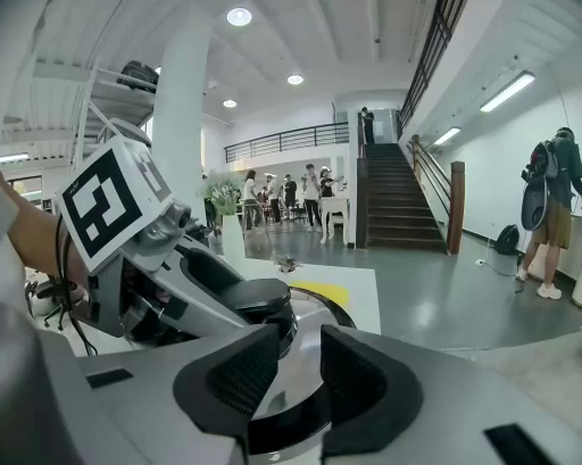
[request] Could you estimate how far the point at 309,123 is from the camera (feet)? Number only.
[reply] 20.6
[request] what is distance of the point at 157,185 to the camera
Answer in feet. Number only.
[reply] 0.4
[request] Where along the depth axis is the point at 373,110, counting from the camera (feet)? Number only.
[reply] 18.2
